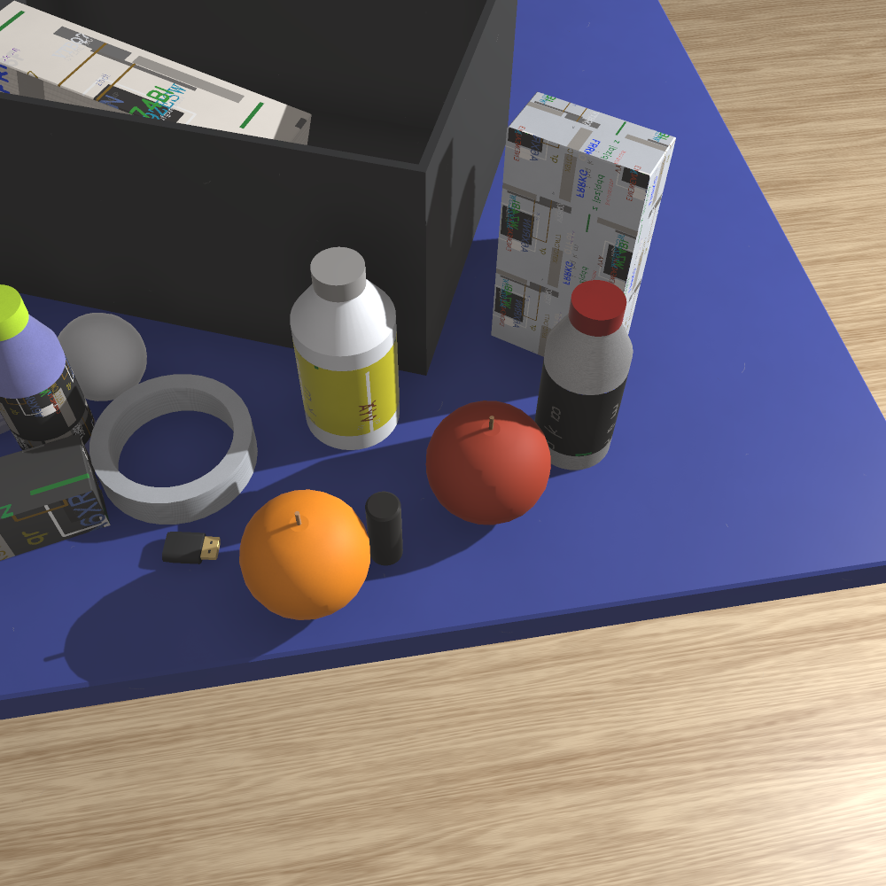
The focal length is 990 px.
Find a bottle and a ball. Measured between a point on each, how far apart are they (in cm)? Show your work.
Bottle: pixel (346, 353), depth ~ 55.5 cm
Ball: pixel (104, 354), depth ~ 60.8 cm
Offset in the image plane ~ 15.5 cm
Depth offset = 60.8 - 55.5 = 5.3 cm
Distance = sqrt(offset in the image plane**2 + depth offset**2) = sqrt(15.5**2 + 5.3**2) = 16.4 cm
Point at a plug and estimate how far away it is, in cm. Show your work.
Position in the image: (190, 547)
Edges: (164, 546), (218, 549)
Size in pixels = sqrt((218 - 164)**2 + (549 - 546)**2) = 54 px
Real size ~ 3.1 cm
Depth = focal length * real size / size in pixels = 990 * 3.1 / 54 = 56.8 cm
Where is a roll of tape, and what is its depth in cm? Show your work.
Position in the image: (154, 406)
Edges: (102, 485), (248, 412)
Size in pixels = sqrt((248 - 102)**2 + (485 - 412)**2) = 163 px
Real size ~ 9.7 cm
Depth = focal length * real size / size in pixels = 990 * 9.7 / 163 = 58.9 cm
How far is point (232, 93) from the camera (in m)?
0.67
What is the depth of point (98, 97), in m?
0.63
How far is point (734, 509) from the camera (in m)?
0.61
